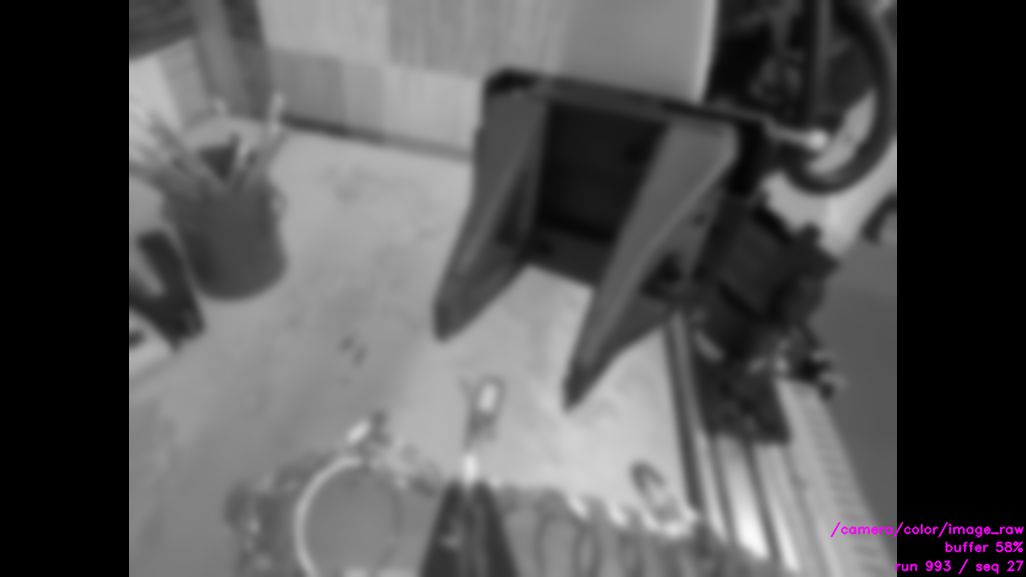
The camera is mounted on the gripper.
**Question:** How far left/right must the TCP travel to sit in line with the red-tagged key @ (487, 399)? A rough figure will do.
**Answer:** 1 in right

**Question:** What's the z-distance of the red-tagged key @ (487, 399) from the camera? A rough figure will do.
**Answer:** 15 in

